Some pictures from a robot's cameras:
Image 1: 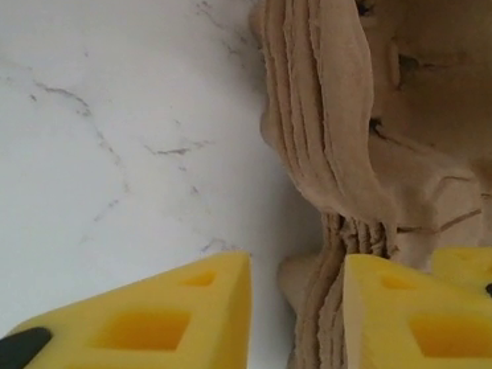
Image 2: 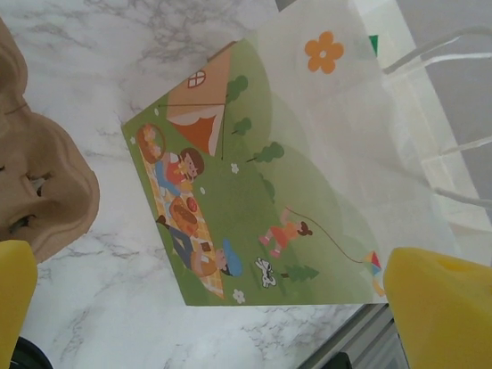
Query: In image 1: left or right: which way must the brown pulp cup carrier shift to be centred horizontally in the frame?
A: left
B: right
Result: A
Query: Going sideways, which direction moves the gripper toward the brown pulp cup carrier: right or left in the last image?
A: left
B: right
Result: A
